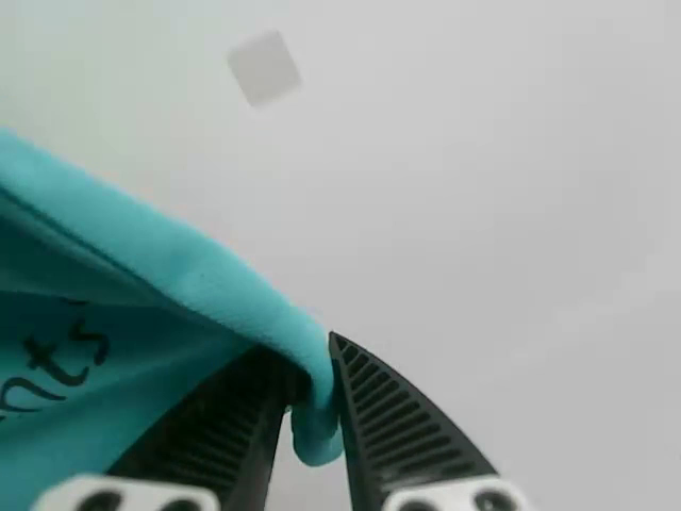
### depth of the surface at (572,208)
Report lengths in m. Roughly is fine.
0.52

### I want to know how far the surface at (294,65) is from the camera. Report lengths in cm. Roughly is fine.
54

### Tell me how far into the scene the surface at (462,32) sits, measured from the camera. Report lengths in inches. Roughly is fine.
21

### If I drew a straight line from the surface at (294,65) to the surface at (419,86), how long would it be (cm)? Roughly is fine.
14

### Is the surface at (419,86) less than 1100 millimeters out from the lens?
yes

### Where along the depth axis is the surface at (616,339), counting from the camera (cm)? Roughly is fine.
53

